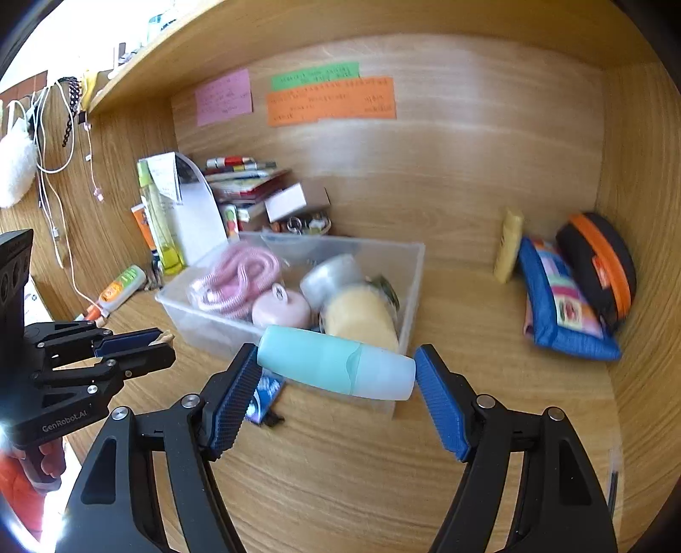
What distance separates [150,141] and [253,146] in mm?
243

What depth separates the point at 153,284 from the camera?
38.3cm

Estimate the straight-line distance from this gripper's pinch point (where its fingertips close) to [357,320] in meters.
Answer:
0.052

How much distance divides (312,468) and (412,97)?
0.420 metres

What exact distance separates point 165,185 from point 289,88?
238 millimetres

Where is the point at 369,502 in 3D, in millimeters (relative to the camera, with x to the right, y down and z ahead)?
(23, 154, 135)

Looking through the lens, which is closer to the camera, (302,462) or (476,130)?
(302,462)

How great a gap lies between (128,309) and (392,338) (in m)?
0.421

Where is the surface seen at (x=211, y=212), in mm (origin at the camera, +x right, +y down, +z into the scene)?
(-186, -105, 351)

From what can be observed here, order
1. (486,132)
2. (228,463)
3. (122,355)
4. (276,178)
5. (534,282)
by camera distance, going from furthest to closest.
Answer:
(276,178)
(486,132)
(534,282)
(228,463)
(122,355)

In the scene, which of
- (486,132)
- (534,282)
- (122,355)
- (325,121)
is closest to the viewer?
(122,355)

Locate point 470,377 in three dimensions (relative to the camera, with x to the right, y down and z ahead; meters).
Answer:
(0.127, 0.089, 0.213)

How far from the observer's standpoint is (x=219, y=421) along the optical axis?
0.066 meters

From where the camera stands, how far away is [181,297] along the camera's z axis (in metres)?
0.265

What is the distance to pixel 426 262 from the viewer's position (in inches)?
15.17

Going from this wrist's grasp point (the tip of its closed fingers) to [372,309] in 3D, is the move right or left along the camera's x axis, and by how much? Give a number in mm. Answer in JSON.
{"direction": "right", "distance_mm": 26}

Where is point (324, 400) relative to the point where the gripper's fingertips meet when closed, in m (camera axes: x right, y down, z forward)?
(-0.012, 0.066, 0.085)

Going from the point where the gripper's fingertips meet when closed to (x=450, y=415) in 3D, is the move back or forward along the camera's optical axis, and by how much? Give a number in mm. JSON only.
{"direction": "back", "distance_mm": 59}

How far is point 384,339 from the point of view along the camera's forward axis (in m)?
0.178

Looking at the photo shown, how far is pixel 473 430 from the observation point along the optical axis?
2.43 inches

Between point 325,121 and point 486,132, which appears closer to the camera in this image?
point 486,132

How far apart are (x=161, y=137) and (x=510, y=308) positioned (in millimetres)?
696

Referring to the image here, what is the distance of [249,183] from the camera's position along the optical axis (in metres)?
0.340

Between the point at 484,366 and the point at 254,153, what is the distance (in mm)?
466

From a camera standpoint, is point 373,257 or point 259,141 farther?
point 259,141

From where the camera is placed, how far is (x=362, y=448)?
0.172 meters

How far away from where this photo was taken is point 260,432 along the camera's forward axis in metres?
0.188
